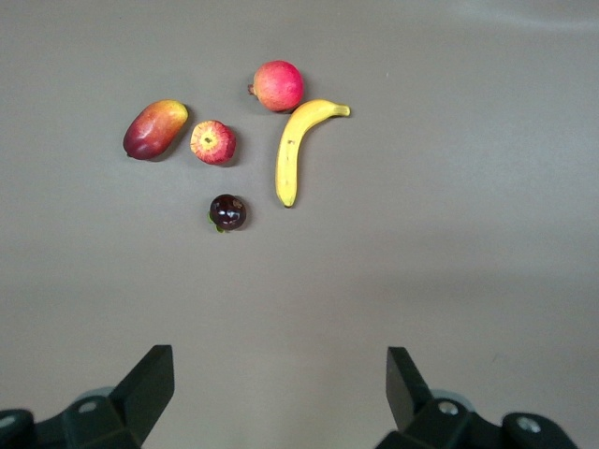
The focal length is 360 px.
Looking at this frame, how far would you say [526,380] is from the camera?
0.639 meters

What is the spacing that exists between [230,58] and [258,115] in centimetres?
10.7

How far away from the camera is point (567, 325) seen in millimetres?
626

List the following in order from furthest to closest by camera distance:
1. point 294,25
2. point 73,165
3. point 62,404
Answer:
point 62,404 → point 73,165 → point 294,25

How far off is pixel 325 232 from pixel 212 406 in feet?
1.280

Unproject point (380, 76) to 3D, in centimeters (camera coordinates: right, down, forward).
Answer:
(13.0, -25.5, 60.4)

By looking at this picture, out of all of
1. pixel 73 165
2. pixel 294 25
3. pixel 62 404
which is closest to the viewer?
pixel 294 25

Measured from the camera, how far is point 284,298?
2.129ft

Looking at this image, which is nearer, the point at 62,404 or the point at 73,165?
the point at 73,165

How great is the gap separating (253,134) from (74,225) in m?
0.367

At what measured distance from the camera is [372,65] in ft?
1.977

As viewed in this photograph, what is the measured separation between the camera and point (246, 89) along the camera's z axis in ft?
2.026

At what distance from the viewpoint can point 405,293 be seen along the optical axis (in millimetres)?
636

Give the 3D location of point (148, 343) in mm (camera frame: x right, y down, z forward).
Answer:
(-287, 215, 671)

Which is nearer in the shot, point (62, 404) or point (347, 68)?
point (347, 68)

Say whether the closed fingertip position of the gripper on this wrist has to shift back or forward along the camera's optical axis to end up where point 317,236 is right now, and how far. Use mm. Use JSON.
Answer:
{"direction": "forward", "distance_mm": 471}

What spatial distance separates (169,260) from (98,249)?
5.27 inches

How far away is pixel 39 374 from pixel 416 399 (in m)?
0.816

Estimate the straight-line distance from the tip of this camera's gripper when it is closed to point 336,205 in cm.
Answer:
48.0

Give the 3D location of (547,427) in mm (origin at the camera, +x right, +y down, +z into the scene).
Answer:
(64, 52, 95)

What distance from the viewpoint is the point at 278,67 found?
0.547 metres

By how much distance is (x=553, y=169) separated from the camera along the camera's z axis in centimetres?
60.2

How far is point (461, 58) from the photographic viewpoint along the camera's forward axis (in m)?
0.594

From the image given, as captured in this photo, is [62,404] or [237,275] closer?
[237,275]

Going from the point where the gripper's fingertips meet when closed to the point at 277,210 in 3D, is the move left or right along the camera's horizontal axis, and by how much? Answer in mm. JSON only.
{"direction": "left", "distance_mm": 33}

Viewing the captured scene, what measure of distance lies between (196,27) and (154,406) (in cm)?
64.0

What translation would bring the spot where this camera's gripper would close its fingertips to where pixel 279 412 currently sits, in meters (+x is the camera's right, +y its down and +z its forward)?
(-0.033, 0.282, 0.508)
